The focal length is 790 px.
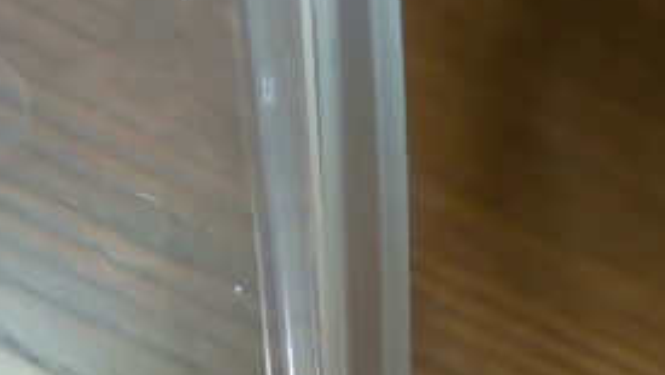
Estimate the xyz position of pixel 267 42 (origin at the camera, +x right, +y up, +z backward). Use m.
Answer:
(-0.013, 0.029, -0.164)

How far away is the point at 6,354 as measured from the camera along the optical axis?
170mm

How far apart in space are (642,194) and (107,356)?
0.123 meters

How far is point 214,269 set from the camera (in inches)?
6.69

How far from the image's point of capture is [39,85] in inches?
6.54

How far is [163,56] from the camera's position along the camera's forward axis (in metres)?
0.165

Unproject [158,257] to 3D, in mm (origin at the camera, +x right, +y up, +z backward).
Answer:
(-37, -15, -170)

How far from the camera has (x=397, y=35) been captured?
166 millimetres

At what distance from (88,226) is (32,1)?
1.83 inches

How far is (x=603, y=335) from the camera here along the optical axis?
173 mm

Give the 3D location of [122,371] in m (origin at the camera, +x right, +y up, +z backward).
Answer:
(-0.046, -0.041, -0.171)

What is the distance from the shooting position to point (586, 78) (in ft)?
0.552

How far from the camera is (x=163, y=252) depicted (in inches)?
6.67

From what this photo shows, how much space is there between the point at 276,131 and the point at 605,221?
7.4 centimetres

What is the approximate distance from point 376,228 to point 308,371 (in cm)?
3.6

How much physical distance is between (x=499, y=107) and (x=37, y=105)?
9.6 centimetres

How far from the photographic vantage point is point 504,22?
16.7 centimetres

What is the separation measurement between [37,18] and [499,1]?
0.309 ft
